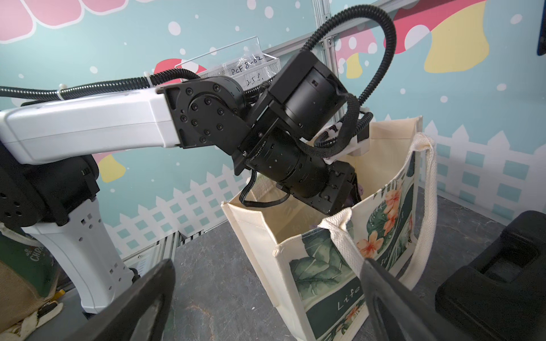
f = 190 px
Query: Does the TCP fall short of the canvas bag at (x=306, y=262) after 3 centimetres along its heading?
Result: Yep
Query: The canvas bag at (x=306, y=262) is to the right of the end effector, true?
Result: Yep
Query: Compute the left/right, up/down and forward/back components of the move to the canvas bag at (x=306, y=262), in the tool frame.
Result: 3.8 centimetres to the right, 8.7 centimetres down, 7.5 centimetres forward
